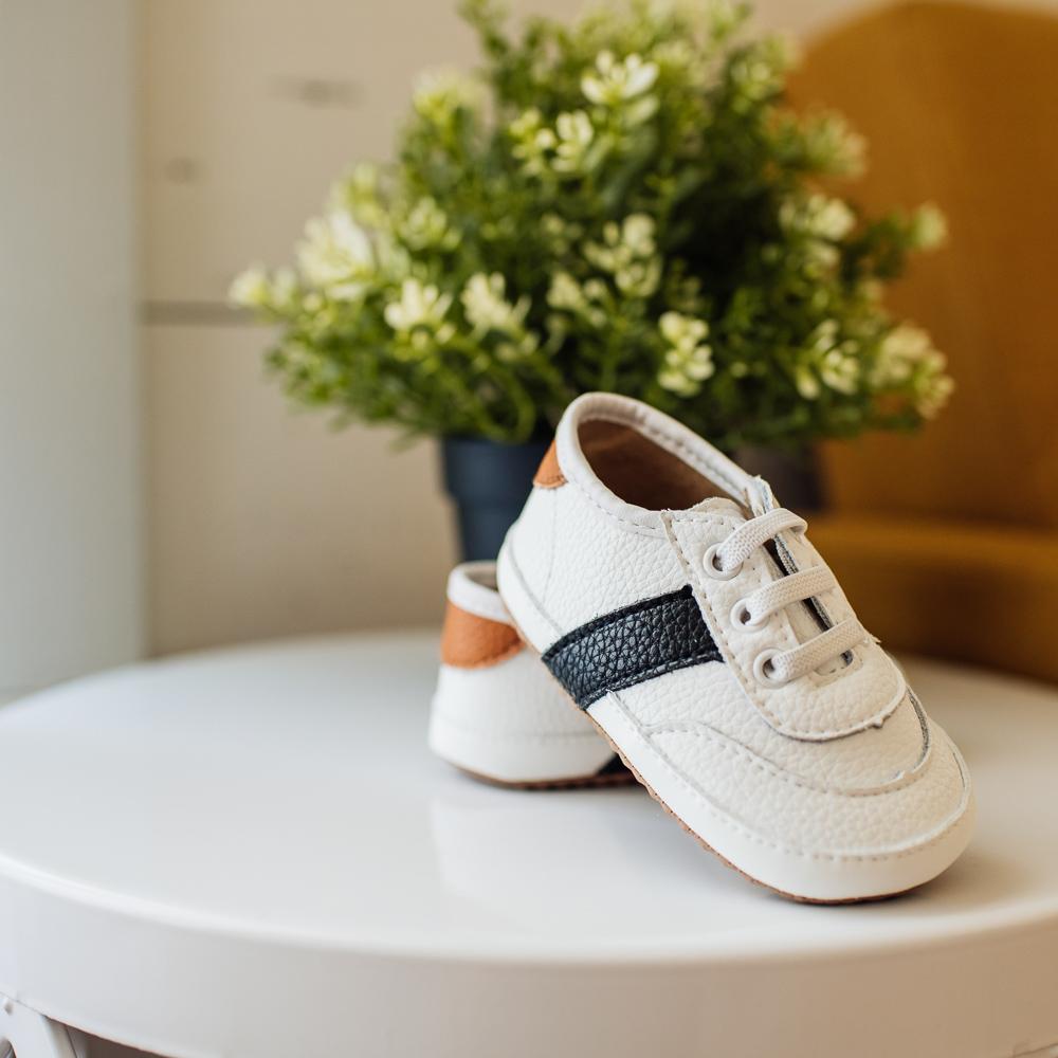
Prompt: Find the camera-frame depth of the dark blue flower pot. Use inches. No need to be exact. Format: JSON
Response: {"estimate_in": 19}

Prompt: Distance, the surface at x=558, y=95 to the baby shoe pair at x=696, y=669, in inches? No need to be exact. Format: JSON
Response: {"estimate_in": 8}

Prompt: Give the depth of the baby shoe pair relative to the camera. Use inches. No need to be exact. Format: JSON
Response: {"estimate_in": 14}

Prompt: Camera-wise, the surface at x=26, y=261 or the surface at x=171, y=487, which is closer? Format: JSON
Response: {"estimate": "surface at x=26, y=261"}

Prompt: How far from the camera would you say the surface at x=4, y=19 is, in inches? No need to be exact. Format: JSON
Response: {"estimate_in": 21}

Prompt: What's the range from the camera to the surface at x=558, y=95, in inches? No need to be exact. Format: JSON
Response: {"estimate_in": 19}

